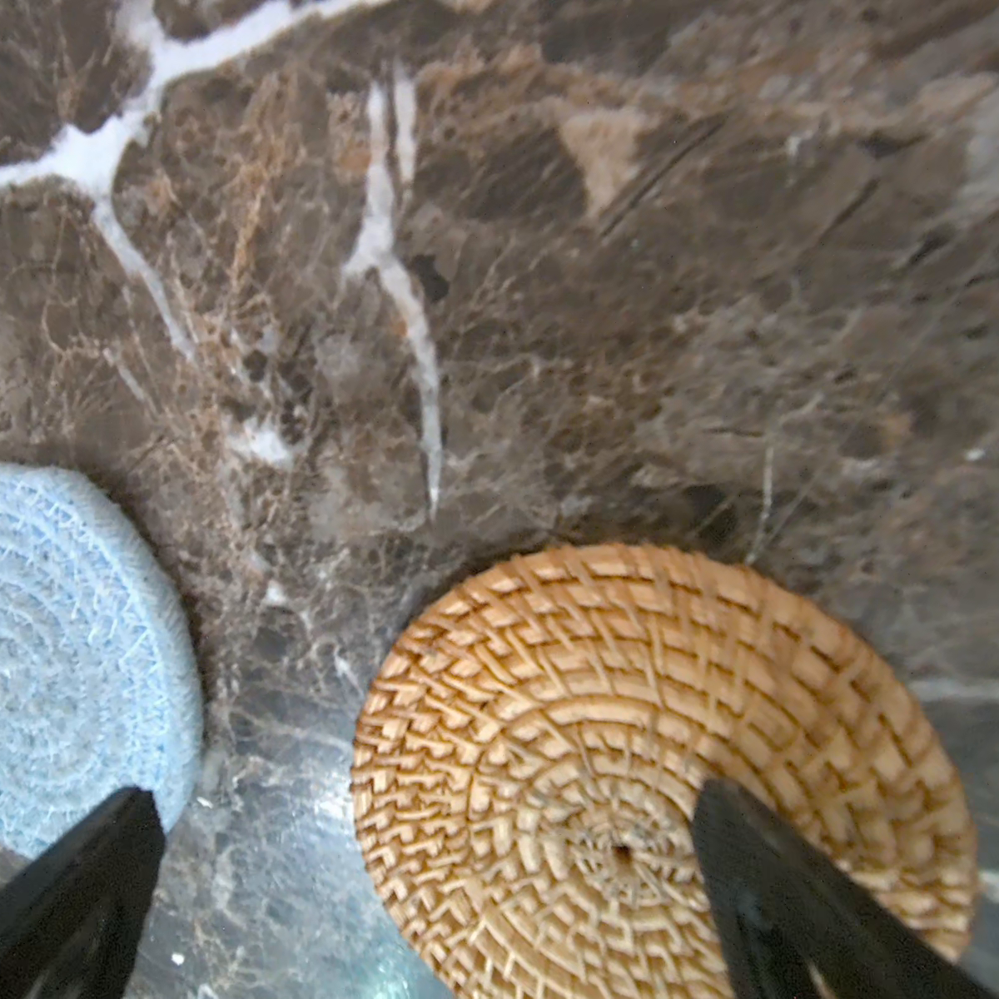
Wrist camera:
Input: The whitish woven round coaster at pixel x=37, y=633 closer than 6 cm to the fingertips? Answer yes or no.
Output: No
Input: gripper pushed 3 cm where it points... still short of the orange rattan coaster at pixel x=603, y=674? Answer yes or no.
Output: No
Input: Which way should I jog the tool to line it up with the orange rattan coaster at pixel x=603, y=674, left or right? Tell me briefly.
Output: The orange rattan coaster at pixel x=603, y=674 lies to the gripper's right.
